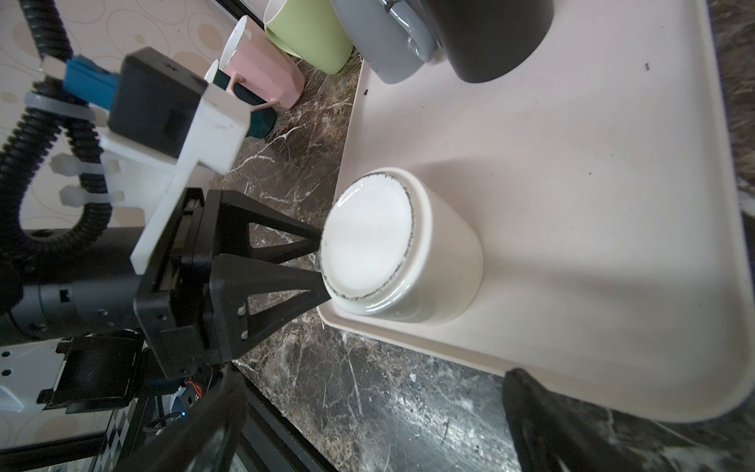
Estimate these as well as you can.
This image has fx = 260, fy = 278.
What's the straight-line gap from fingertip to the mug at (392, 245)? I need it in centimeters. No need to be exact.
6
